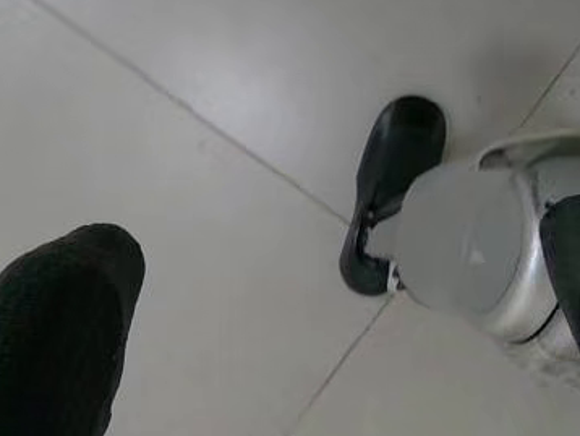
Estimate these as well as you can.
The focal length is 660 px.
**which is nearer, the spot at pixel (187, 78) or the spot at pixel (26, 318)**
the spot at pixel (26, 318)

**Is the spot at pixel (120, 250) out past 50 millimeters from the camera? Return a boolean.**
true

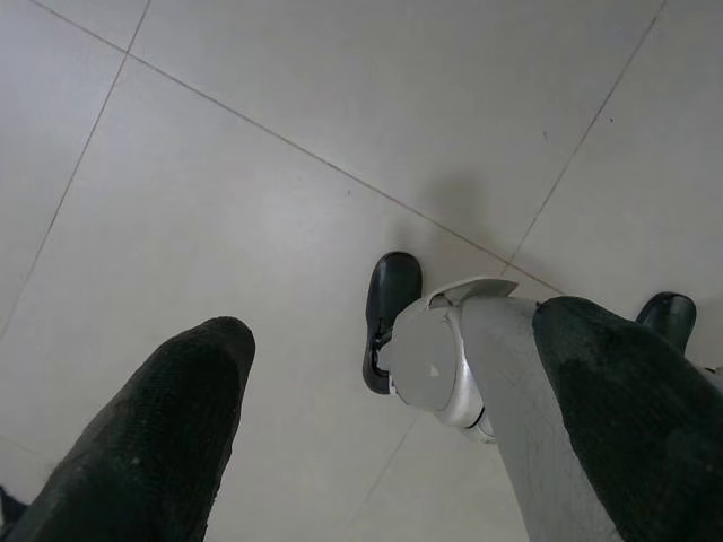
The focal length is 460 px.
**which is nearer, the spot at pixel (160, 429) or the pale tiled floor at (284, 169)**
the spot at pixel (160, 429)

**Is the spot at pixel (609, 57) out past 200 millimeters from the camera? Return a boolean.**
true

